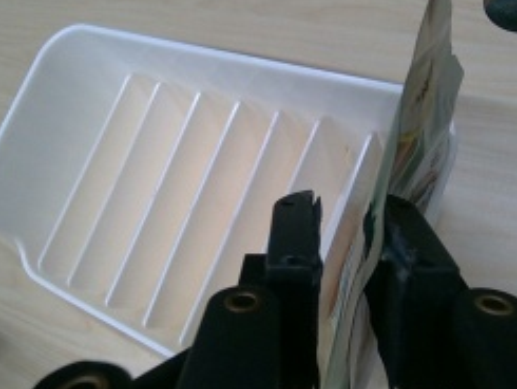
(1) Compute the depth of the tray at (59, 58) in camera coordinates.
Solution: 10.7 in
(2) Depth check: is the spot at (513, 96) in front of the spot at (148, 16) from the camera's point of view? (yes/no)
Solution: Yes
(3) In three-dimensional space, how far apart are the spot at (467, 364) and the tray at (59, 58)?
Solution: 10.8 in
